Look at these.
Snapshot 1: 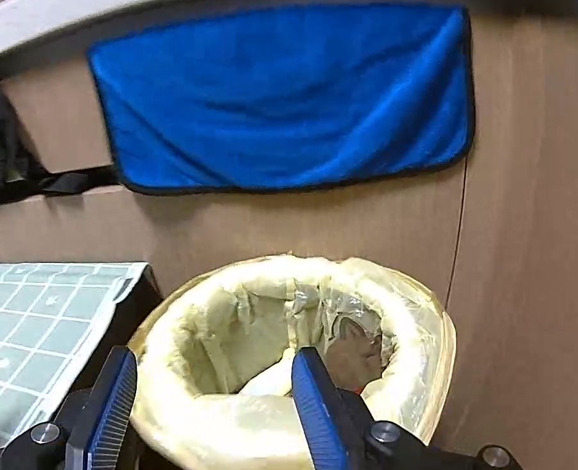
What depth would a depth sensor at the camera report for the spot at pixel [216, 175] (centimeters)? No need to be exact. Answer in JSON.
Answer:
{"estimate_cm": 38}
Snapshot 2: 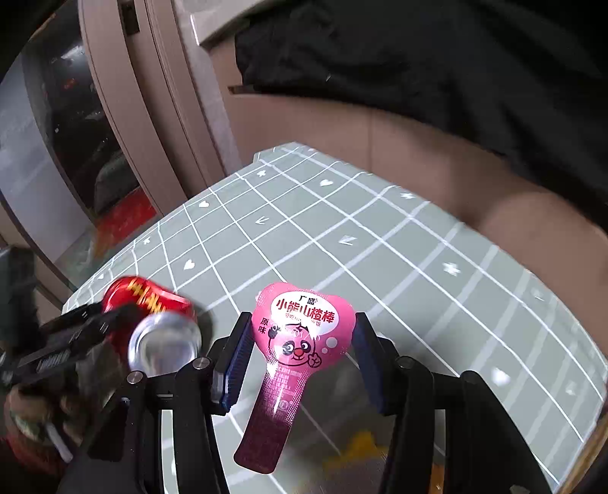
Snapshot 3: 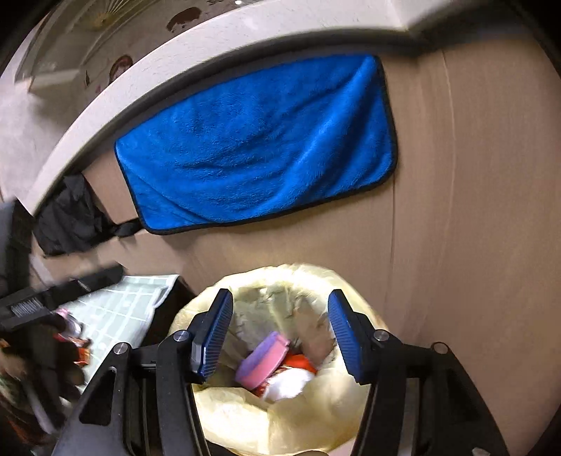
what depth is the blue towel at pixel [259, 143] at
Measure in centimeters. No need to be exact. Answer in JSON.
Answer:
{"estimate_cm": 22}
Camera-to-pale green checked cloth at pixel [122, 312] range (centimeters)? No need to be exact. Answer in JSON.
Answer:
{"estimate_cm": 29}
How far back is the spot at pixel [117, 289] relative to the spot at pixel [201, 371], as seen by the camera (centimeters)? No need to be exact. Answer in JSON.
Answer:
{"estimate_cm": 29}
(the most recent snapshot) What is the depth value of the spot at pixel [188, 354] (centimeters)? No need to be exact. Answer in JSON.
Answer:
{"estimate_cm": 7}
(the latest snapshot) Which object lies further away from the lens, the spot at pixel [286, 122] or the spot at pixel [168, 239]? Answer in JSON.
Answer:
{"estimate": "spot at pixel [168, 239]"}
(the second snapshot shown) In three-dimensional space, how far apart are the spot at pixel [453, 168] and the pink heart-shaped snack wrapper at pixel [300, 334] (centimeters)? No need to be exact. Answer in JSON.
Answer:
{"estimate_cm": 22}
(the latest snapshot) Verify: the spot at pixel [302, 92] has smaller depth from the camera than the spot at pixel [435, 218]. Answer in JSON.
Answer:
{"estimate": true}
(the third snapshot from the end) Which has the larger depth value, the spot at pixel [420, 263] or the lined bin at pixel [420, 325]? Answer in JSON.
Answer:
{"estimate": "spot at pixel [420, 263]"}
